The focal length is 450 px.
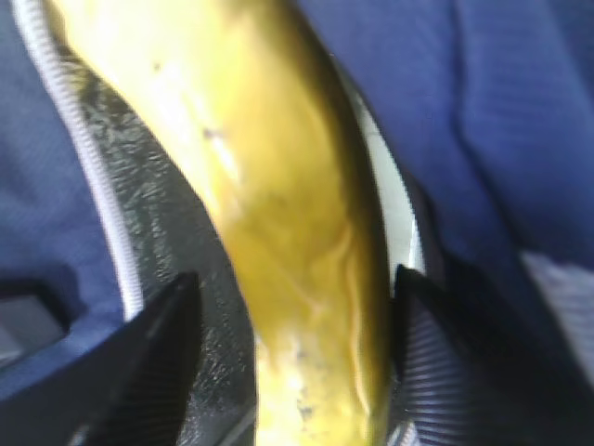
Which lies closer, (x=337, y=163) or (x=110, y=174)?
(x=337, y=163)

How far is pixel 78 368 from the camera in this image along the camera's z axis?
0.249ft

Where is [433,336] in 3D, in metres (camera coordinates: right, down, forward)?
(0.026, 0.025, 0.089)

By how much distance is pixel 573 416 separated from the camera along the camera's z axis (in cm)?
6.0

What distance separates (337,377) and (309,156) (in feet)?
0.16

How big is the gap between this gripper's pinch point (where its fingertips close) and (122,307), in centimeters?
5.5

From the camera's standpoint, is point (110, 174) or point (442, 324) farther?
point (110, 174)

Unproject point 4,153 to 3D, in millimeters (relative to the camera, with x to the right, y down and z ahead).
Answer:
(-74, -13, 116)

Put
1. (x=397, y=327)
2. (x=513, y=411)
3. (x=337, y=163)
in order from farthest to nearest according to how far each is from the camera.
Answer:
(x=397, y=327), (x=337, y=163), (x=513, y=411)

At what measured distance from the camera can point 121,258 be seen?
0.423ft

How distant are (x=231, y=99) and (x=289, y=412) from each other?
71mm

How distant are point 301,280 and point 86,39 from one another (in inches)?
2.38

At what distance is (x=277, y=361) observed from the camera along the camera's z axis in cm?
10.1

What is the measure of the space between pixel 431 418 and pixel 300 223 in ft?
0.15

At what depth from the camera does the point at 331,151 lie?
83 mm

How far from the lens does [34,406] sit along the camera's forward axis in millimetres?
65

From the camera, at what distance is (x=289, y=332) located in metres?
0.10

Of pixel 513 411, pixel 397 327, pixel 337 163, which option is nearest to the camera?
pixel 513 411

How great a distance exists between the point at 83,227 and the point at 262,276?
0.06 metres

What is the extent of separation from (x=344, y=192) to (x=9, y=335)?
0.352ft

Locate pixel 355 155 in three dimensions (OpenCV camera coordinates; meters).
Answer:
(0.011, -0.009, 0.085)

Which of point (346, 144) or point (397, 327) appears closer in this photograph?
point (346, 144)

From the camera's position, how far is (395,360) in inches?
4.43

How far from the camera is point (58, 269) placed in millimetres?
130

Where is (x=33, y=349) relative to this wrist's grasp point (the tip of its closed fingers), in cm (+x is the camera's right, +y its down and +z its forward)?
(-7.6, 1.6, 1.3)

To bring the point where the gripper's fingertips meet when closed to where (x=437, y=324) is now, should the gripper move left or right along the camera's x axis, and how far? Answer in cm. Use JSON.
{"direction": "right", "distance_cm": 2.8}
